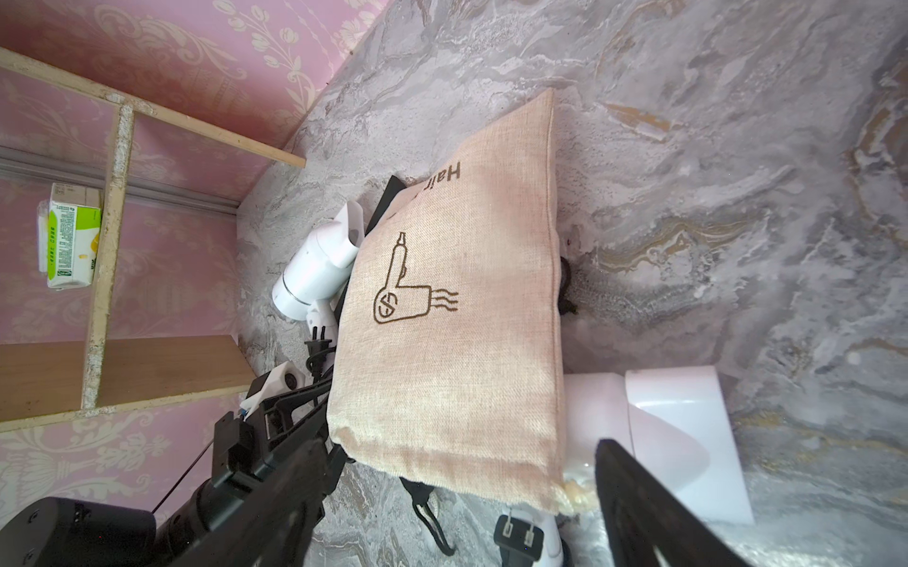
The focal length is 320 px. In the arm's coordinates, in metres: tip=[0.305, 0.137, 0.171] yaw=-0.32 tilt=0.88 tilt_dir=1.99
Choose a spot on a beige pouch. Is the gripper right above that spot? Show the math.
Beige pouch: at (446, 402)
Going straight down, the gripper lands at: (557, 409)
Offset right in the picture ~ -0.060 m
Offset up in the picture ~ -0.003 m
Picture right, in the arm's axes = (cos(yaw), sin(yaw)) = (cos(-0.32), sin(-0.32)) = (0.949, -0.315)
Picture up, in the arm's axes = (-sin(yaw), cos(yaw)) = (0.315, 0.949)
Move = offset right * picture right + offset up * picture up = -0.060 * (0.949, -0.315) + (-0.003) * (0.315, 0.949) = (-0.058, 0.016) m
New position = tip + move = (0.305, 0.137) + (-0.058, 0.016) = (0.247, 0.153) m
Distance to move = sqrt((-0.058)**2 + 0.016**2) = 0.060 m
Lined up (within 0.02 m)? 0.060 >= 0.02, so no
